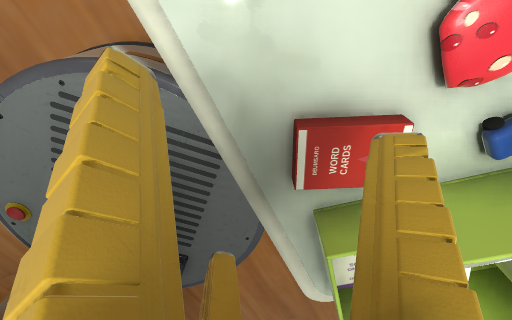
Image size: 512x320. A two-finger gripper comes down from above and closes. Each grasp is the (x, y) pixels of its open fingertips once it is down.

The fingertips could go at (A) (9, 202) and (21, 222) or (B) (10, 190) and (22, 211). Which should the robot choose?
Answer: A

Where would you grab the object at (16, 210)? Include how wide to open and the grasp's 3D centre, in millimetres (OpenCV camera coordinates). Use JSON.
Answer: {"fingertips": [[10, 221], [25, 201]], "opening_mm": 75, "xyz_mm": [-478, 104, 529]}

